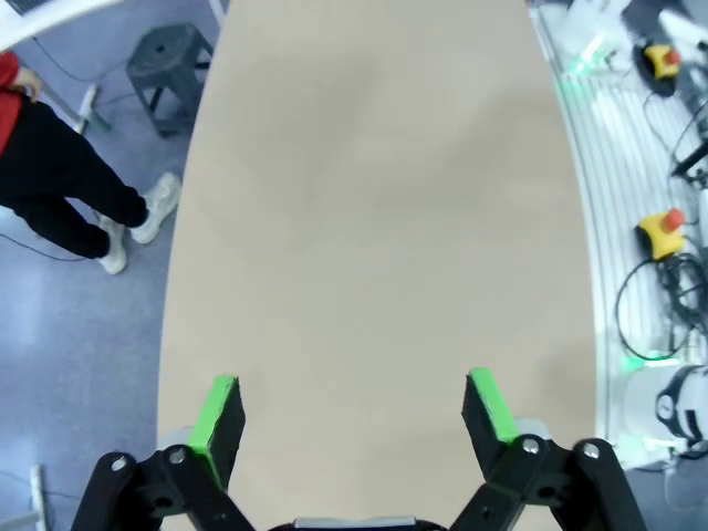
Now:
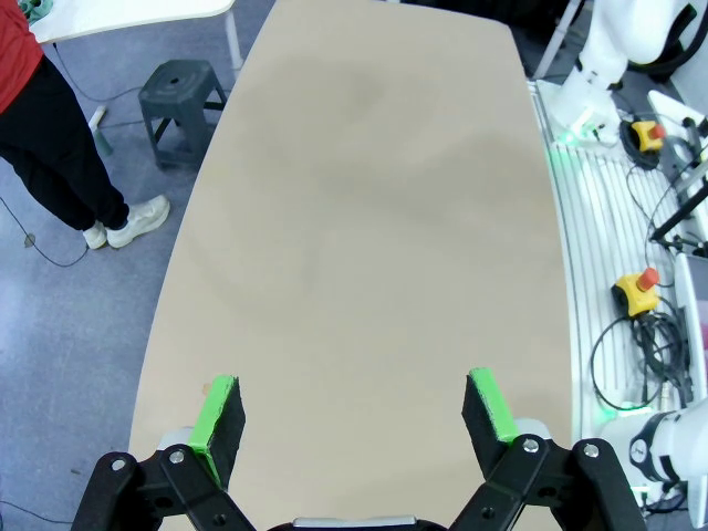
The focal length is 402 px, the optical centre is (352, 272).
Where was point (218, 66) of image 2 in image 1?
[204, 25]
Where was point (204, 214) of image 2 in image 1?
[197, 198]
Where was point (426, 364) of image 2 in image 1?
[442, 334]
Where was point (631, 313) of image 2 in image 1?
[655, 256]
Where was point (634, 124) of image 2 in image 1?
[647, 49]
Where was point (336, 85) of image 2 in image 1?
[322, 38]
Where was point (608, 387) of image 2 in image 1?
[634, 335]
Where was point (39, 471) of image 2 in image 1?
[83, 457]
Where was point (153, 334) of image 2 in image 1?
[163, 331]
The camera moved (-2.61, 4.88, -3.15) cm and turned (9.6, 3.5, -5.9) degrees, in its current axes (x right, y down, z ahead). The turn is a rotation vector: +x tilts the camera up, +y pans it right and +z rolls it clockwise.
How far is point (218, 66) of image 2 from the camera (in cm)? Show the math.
In image 1: (204, 25)
Lens distortion: too large to triangulate
Estimated depth ≈ 199.6 cm
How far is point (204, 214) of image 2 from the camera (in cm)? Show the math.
In image 1: (197, 198)
Lens distortion: too large to triangulate
Estimated depth ≈ 58.4 cm
